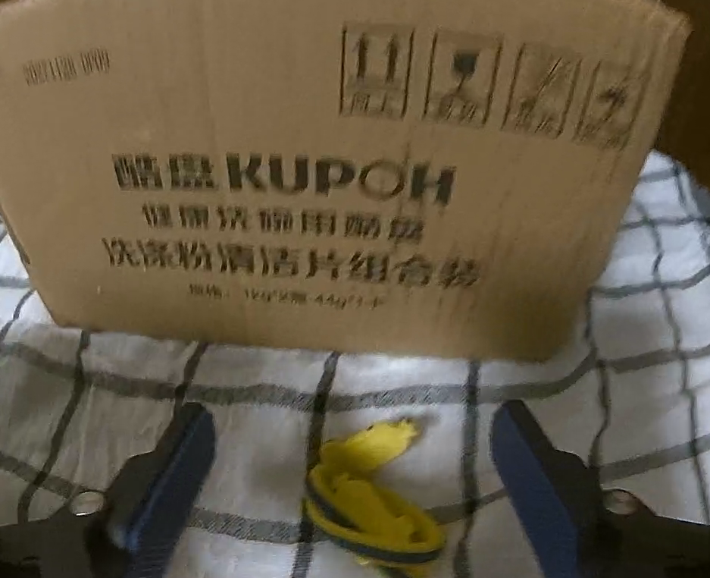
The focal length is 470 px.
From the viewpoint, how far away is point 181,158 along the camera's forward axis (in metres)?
0.125

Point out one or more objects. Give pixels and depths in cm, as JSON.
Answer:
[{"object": "box", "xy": [330, 160], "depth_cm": 12.4}]

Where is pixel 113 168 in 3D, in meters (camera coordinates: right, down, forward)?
(-0.075, -0.037, 0.127)

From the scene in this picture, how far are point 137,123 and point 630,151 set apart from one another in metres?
0.141

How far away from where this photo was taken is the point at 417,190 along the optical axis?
130 mm

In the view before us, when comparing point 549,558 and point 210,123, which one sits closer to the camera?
point 549,558

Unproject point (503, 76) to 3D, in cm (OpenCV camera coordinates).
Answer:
(3.7, -5.2, 10.3)

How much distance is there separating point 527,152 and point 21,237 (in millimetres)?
183

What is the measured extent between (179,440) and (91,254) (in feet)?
0.326

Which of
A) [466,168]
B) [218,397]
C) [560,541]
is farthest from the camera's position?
[218,397]

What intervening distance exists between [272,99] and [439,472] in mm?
135

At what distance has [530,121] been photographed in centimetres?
11.1

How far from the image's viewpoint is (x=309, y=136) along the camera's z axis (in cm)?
11.9

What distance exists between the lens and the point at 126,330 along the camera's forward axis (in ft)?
0.613

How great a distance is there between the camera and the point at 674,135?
30.2 cm

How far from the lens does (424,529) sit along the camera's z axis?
140 millimetres

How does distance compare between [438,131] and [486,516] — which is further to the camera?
[486,516]

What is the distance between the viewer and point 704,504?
0.459ft
